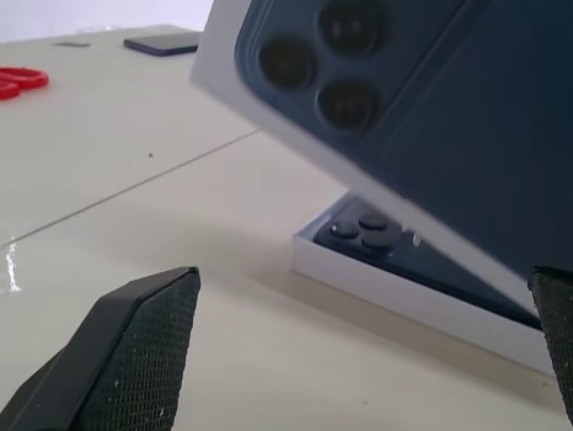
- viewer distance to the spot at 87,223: 280 millimetres
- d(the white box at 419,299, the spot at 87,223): 186 millimetres
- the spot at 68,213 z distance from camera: 288 millimetres
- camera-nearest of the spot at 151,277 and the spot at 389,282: the spot at 151,277
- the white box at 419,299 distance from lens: 217 millimetres
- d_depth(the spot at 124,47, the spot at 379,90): 565 millimetres
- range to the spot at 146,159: 364 millimetres
